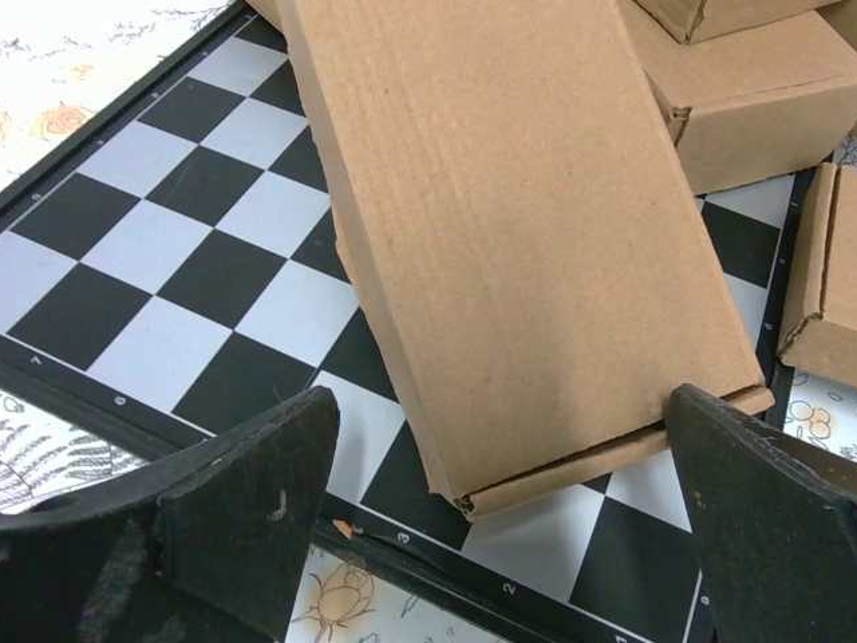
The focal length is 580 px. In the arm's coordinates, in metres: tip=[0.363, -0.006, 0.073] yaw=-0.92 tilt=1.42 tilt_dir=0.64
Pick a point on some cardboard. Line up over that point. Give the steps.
Cardboard: at (532, 261)
Spot straight below the gripper: (500, 399)
Offset right in the picture ≈ 0.007 m
Offset up in the picture ≈ 0.029 m
Picture right, in the arm's axes = (cos(yaw), sin(yaw)) = (cos(-0.92), sin(-0.92)) = (0.606, -0.796)
Picture up, in the arm's axes = (-sin(yaw), cos(yaw)) = (0.796, 0.606)
Move = offset right × picture right + offset up × picture up = 0.007 × (0.606, -0.796) + 0.029 × (0.796, 0.606) = (0.027, 0.012) m
Target = tip + move = (0.363, -0.006) + (0.027, 0.012) = (0.390, 0.006) m
Distance to move = √(0.027² + 0.012²) = 0.030 m
Lined up before moving (within 0.02 m)? 0.030 ≥ 0.02, so no
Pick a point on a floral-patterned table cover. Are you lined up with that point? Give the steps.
Floral-patterned table cover: at (35, 59)
Spot straight below the gripper: (500, 399)
Offset right in the picture ≈ -0.246 m
Offset up in the picture ≈ 0.221 m
Picture right, in the arm's axes = (cos(yaw), sin(yaw)) = (cos(-0.92), sin(-0.92)) = (0.606, -0.796)
Picture up, in the arm's axes = (-sin(yaw), cos(yaw)) = (0.796, 0.606)
Move = offset right × picture right + offset up × picture up = -0.246 × (0.606, -0.796) + 0.221 × (0.796, 0.606) = (0.027, 0.330) m
Target = tip + move = (0.363, -0.006) + (0.027, 0.330) = (0.390, 0.324) m
Distance to move = √(0.027² + 0.330²) = 0.331 m
Lined up (within 0.02 m)? 0.331 ≥ 0.02, so no
